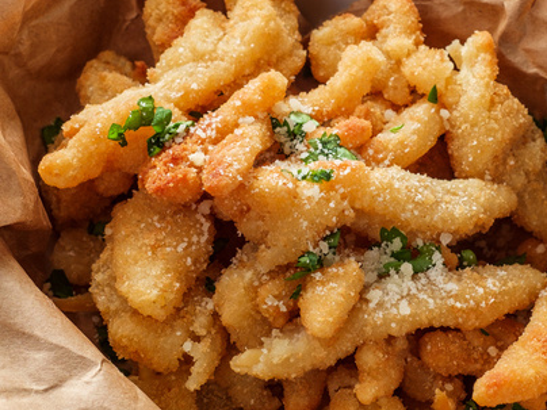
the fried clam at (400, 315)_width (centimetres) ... 1.4
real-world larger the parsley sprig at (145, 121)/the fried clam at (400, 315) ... fried clam
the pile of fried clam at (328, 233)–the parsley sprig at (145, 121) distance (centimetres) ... 5.0
